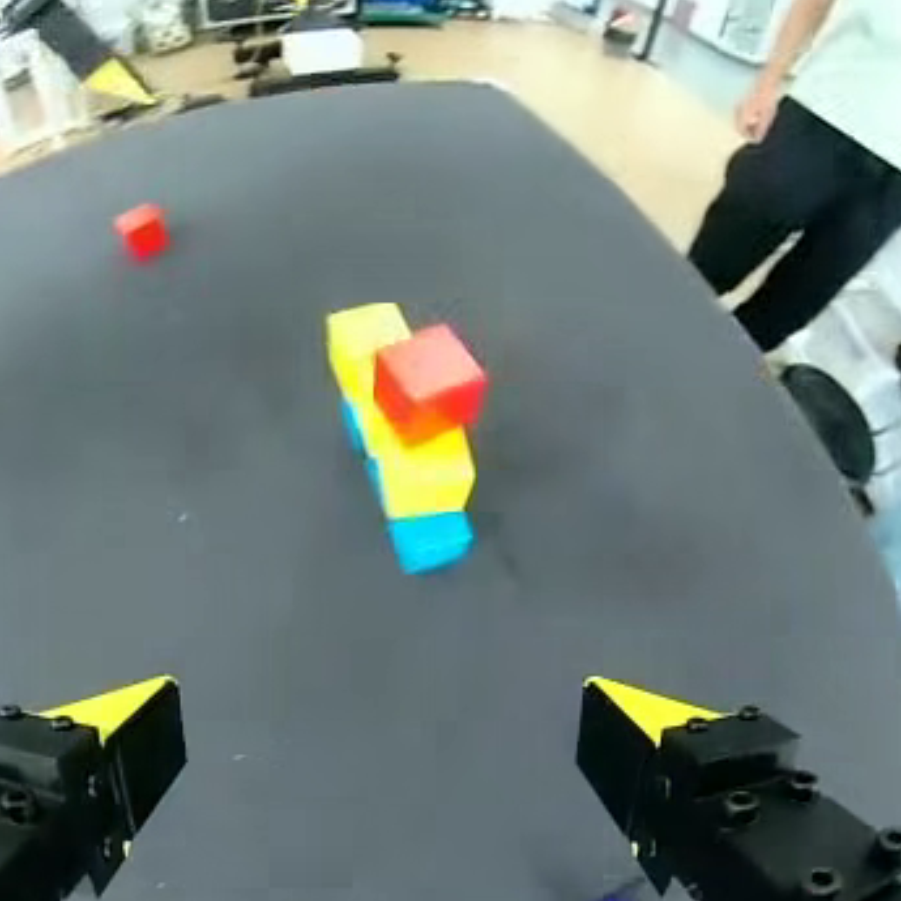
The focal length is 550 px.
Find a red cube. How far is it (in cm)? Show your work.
Location: (426, 379)
Endpoints: (406, 340), (449, 427)
Size in pixels = √((449 − 406)² + (427 − 340)²) = 97 px
Real size ≈ 3.5 cm
Depth = focal length × real size / size in pixels = 550 × 3.5 / 97 = 19.8 cm
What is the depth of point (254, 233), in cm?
39.5
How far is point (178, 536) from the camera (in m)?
0.278
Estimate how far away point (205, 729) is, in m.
0.234
